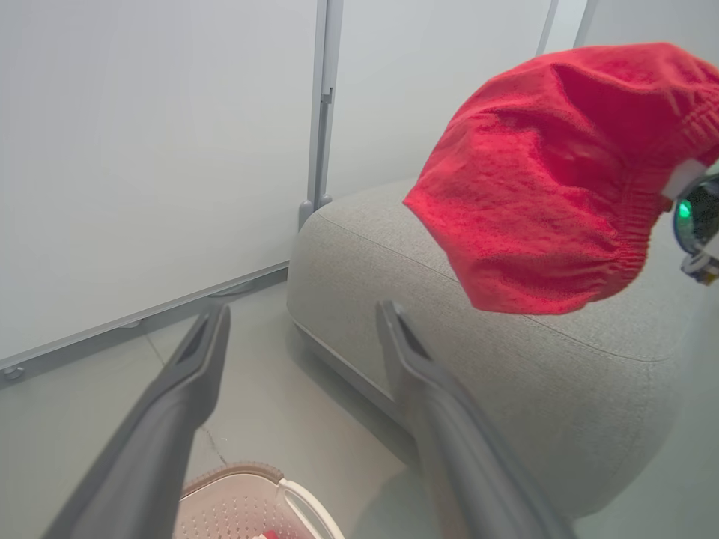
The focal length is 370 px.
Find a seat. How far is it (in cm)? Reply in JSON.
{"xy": [503, 360], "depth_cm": 40.2}
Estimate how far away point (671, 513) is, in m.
0.538
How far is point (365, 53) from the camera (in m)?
0.889
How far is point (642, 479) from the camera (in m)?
0.585
